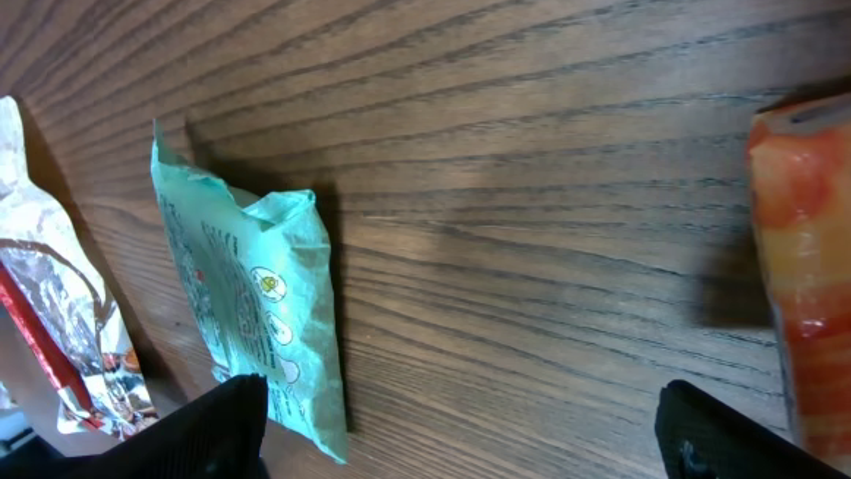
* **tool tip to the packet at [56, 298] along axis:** 16.8 centimetres
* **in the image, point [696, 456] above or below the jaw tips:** Below
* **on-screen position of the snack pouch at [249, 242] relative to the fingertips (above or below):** Above
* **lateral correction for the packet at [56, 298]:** Left
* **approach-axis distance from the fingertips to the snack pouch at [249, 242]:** 6.1 centimetres
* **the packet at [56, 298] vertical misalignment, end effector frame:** Down: 8.6 centimetres
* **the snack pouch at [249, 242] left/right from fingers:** Left: 6.8 centimetres
